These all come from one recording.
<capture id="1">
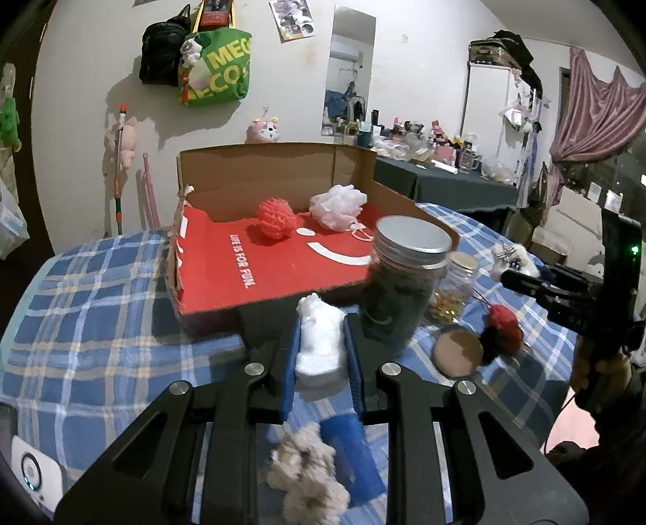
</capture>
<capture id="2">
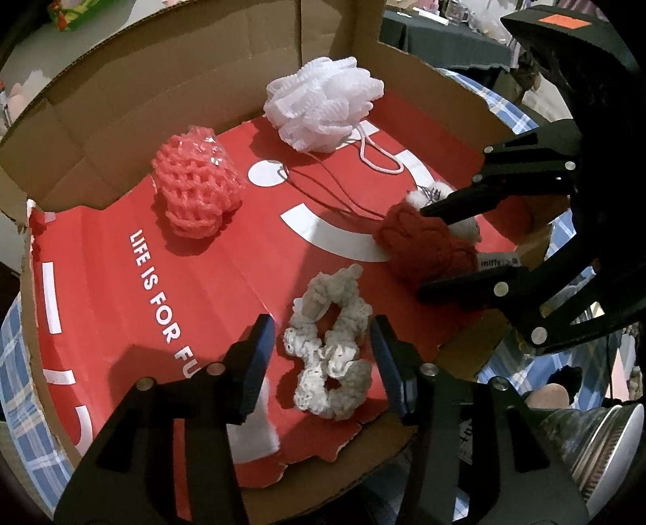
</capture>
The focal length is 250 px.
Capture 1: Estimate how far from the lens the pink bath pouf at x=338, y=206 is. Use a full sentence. Looking through the camera, the pink bath pouf at x=338, y=206 is about 40.3 centimetres away.
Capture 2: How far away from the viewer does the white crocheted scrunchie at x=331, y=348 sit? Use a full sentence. As far as I can tell, the white crocheted scrunchie at x=331, y=348 is 11.2 centimetres from the camera.
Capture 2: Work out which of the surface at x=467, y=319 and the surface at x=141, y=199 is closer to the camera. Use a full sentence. Looking at the surface at x=467, y=319 and the surface at x=141, y=199, the camera sits closer to the surface at x=467, y=319.
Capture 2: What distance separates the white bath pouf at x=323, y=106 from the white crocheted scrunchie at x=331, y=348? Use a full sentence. distance from the white bath pouf at x=323, y=106 to the white crocheted scrunchie at x=331, y=348 is roughly 15.3 centimetres
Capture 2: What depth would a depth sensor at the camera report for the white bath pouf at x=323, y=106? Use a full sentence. The camera's distance to the white bath pouf at x=323, y=106 comes out to 15.1 centimetres.
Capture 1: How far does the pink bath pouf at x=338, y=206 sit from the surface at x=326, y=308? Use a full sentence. From the surface at x=326, y=308 to the pink bath pouf at x=338, y=206 it is 30.5 centimetres.
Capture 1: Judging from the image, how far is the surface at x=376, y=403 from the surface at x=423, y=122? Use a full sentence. Measured point to point, the surface at x=376, y=403 and the surface at x=423, y=122 are 195.3 centimetres apart.
